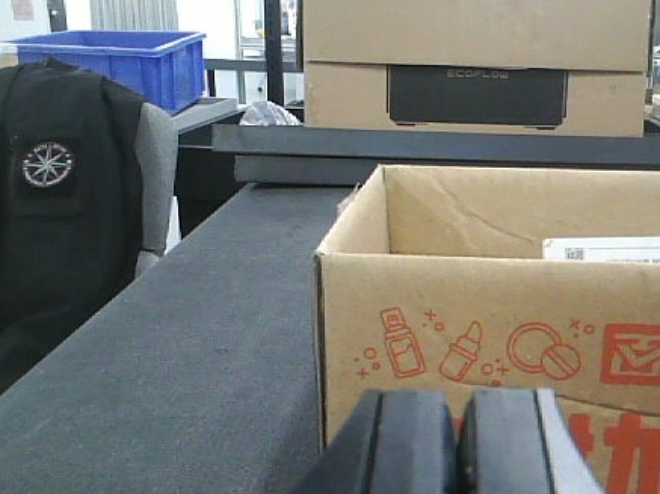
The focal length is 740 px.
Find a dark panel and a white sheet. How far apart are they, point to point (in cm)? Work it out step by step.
Dark panel: at (476, 98), depth ≈ 105.9 cm
White sheet: at (638, 248), depth ≈ 40.8 cm
Difference across the image ≈ 20.2 cm
Depth difference = 105.9 - 40.8 = 65.1 cm
Distance = √(difference across the image² + depth difference²) = √(20.2² + 65.1²) = 68.2 cm
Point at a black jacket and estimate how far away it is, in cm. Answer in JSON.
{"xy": [46, 200], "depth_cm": 106.6}
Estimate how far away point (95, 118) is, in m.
1.097
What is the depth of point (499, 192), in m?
0.412
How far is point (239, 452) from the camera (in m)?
0.419
